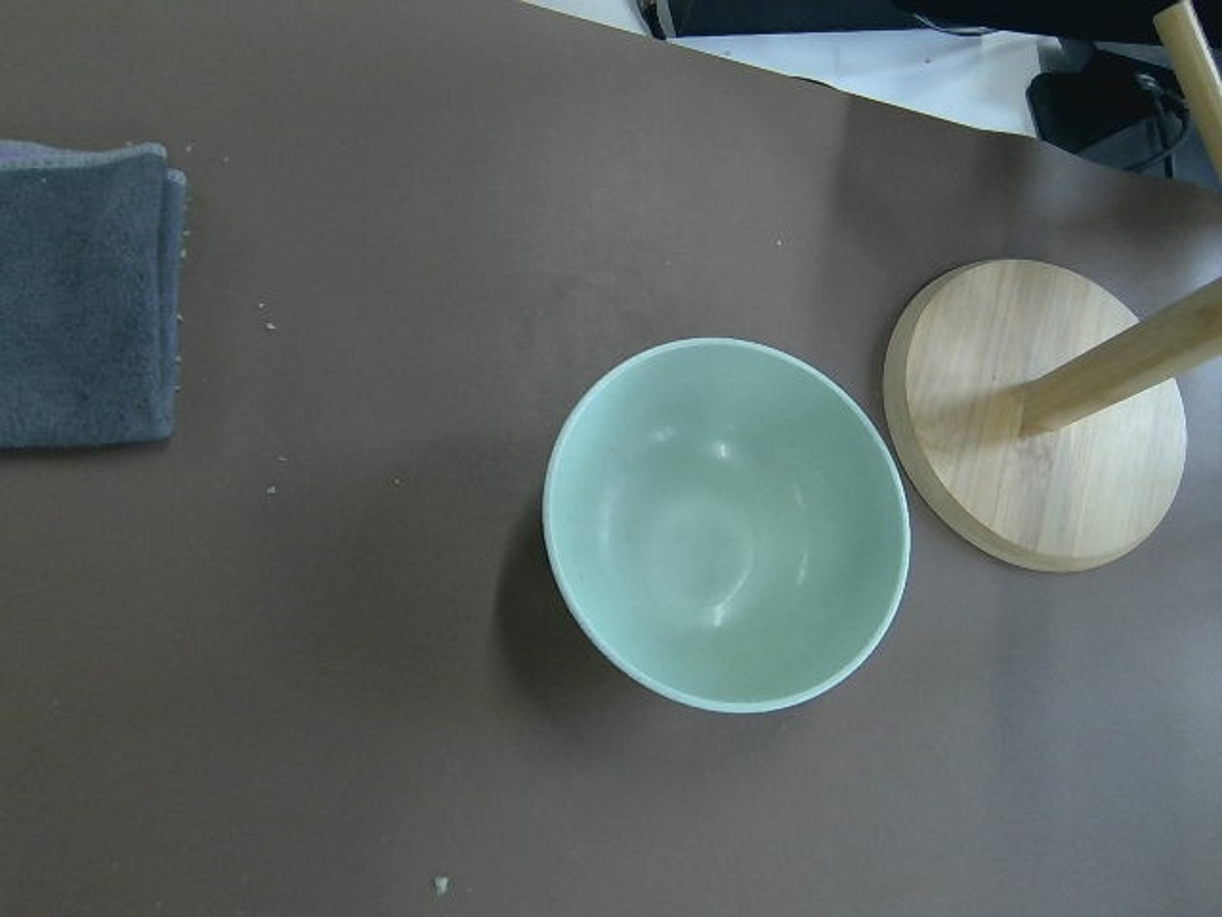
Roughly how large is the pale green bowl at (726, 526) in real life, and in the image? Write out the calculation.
Real span: about 13.4 cm
Edge pixels: (590, 389), (863, 662)
Span in pixels = sqrt((863 - 590)^2 + (662 - 389)^2) = 386 px
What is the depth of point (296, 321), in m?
0.36
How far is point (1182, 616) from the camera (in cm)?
40.0
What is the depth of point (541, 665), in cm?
34.0
